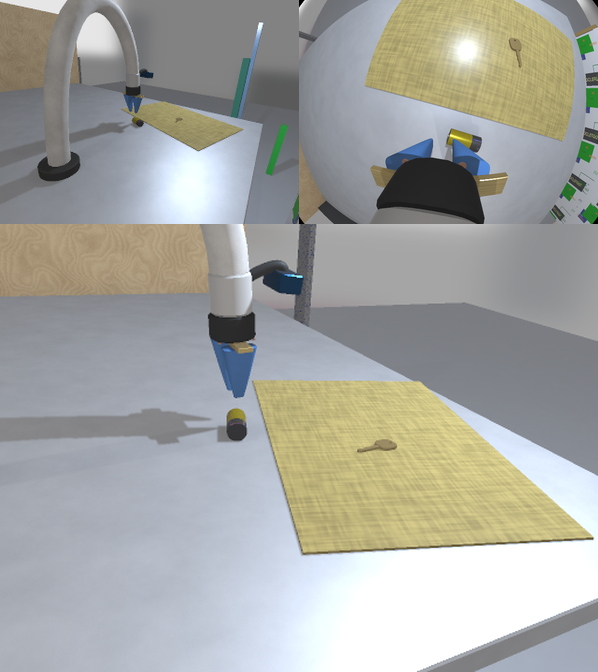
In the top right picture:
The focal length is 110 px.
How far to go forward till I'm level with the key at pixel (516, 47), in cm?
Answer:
The approach depth from the fingertips to the key at pixel (516, 47) is about 4.8 cm.
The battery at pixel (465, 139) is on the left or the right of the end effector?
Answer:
Compared with the jaws, the battery at pixel (465, 139) is off to the right.
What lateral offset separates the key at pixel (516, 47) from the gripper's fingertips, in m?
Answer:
Measured sideways from the fingers, the position of the key at pixel (516, 47) is 0.130 m right.
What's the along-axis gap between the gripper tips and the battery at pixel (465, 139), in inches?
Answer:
Moving straight along its axis, the tool tip reaches the level of the battery at pixel (465, 139) after 0.8 in.
